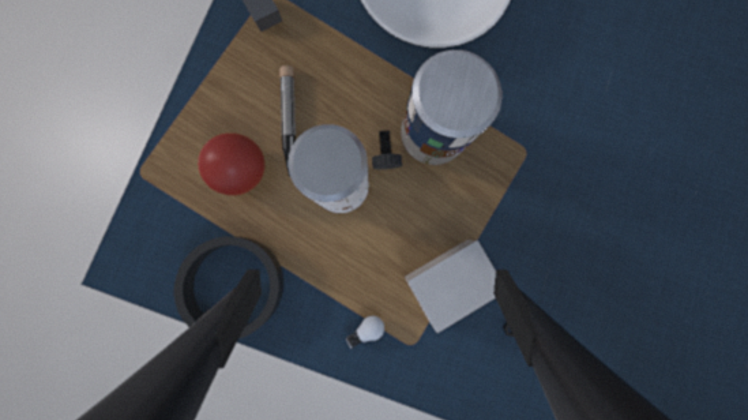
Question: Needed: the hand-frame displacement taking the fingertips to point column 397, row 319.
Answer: 1.5 cm right, 15.3 cm down, 19.6 cm forward

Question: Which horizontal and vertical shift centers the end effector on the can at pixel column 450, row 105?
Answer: 5.1 cm right, 5.3 cm up

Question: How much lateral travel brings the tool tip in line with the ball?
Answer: 12.5 cm left

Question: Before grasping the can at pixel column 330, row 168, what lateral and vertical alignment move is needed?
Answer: 3.2 cm left, 1.5 cm up

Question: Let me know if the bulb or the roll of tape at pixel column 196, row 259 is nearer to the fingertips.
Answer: The bulb

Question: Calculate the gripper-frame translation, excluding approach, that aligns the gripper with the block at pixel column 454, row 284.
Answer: 6.4 cm right, 10.3 cm down

